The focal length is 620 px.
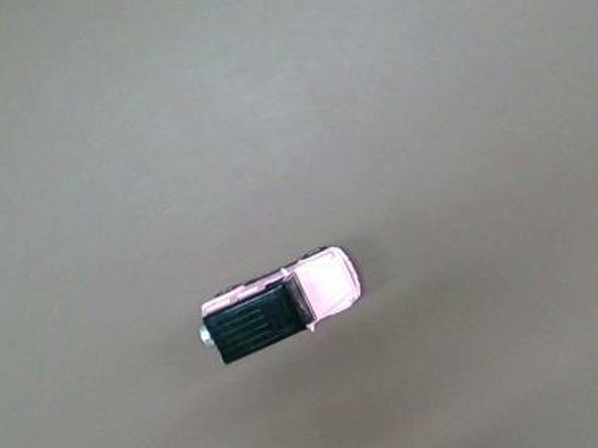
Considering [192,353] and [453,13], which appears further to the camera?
[192,353]

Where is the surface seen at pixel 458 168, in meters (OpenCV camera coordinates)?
(0.131, -0.045, 0.500)

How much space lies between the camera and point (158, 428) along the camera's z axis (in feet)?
1.743

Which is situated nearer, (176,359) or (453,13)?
(453,13)

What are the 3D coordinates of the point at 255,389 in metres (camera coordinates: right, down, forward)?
(-0.036, 0.143, 0.526)

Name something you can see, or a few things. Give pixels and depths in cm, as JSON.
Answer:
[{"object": "toy", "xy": [283, 306], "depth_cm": 47.2}]

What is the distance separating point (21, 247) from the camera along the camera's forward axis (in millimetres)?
518

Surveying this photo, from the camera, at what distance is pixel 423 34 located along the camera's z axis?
1.609ft

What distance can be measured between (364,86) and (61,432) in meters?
0.386

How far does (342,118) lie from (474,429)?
0.957 feet

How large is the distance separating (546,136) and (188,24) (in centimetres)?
29.6

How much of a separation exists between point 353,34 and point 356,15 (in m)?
0.014

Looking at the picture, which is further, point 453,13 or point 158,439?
point 158,439

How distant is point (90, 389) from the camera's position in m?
0.530

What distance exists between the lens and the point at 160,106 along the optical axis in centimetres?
50.3

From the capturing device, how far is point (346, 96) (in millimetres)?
498

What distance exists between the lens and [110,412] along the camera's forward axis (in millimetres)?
531

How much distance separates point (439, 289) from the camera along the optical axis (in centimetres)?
51.1
